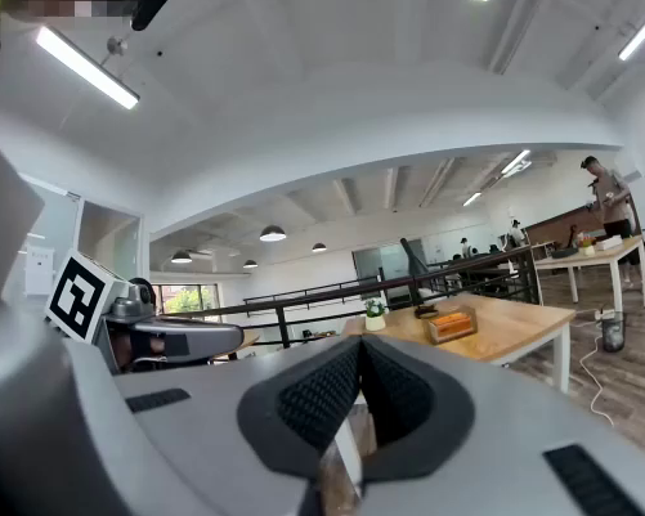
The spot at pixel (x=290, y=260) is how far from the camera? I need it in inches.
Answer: About 294.0 in
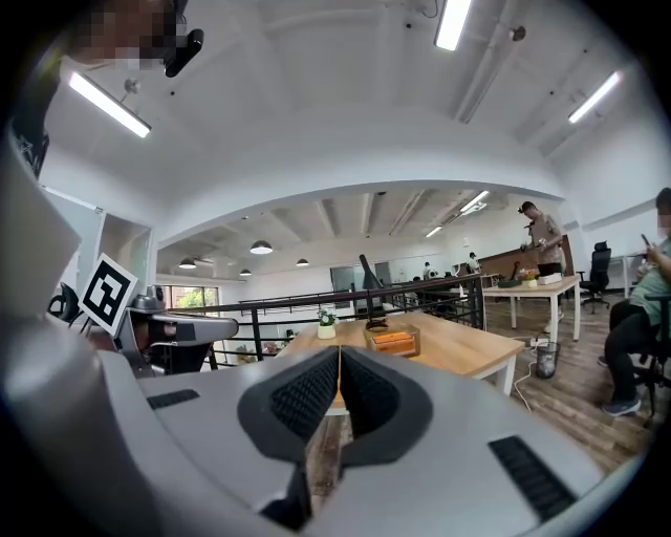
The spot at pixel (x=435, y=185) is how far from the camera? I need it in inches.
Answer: About 64.8 in
